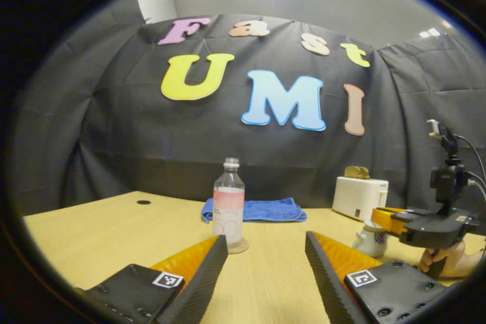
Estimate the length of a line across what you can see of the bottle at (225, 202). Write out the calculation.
Physical size ~ 5.8 cm
Opposite edges: (213, 202), (243, 203)
Size in the image = sqrt((243 - 213)**2 + (203 - 202)**2) = 30 px
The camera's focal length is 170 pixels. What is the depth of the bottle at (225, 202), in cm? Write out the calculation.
Distance = focal length * physical size / size in the image = 170 * 5.8 / 30 = 32.9 cm
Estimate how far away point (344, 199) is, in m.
0.621
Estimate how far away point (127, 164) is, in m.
0.629
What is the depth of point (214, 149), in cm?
67.9
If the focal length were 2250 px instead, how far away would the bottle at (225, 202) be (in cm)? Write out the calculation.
Distance = focal length * physical size / size in the image = 2250 * 5.8 / 30 = 435.0 cm
